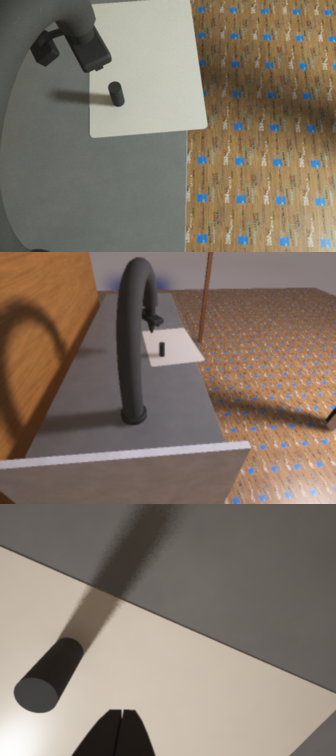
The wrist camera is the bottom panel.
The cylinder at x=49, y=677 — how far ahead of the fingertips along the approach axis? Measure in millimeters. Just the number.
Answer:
41
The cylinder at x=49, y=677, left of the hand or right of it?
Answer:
left
